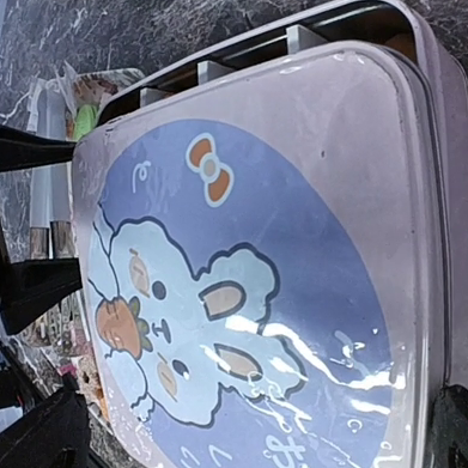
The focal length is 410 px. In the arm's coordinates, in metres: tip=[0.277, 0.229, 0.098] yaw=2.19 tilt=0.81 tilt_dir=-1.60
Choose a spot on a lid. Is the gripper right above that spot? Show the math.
Lid: at (259, 222)
Going straight down, the gripper lands at: (308, 388)
Error right in the image ≈ -0.016 m
Error up in the image ≈ 0.048 m
Image right, in the arm's axes = (cos(yaw), sin(yaw)) = (cos(2.19), sin(2.19)) = (-0.580, 0.814)
Image up, in the arm's axes = (-sin(yaw), cos(yaw)) = (-0.814, -0.580)
Move = error right × image right + error up × image up = -0.016 × (-0.580, 0.814) + 0.048 × (-0.814, -0.580) = (-0.030, -0.041) m
New position = tip + move = (0.277, 0.229) + (-0.030, -0.041) = (0.247, 0.188) m
Distance to move = √((-0.030)² + (-0.041)²) = 0.051 m
Lined up (within 0.02 m)? 0.051 ≥ 0.02, so no
